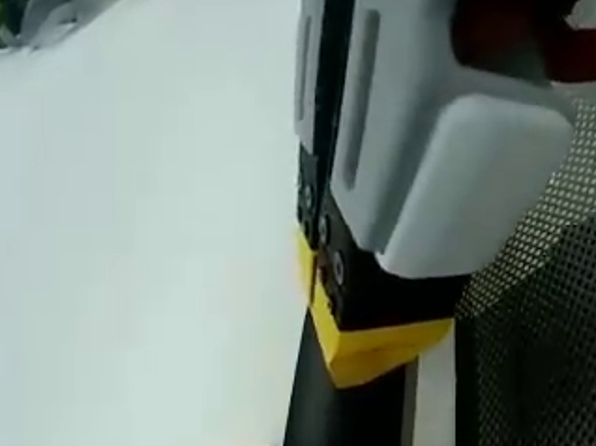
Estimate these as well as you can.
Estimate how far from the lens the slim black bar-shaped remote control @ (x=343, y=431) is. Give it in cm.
approximately 10.3 cm
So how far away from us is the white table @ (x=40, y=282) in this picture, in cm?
approximately 18.1 cm
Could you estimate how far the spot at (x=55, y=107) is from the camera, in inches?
approximately 11.8 in
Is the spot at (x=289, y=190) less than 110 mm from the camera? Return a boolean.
false
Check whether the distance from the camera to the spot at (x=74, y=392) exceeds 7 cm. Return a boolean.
true
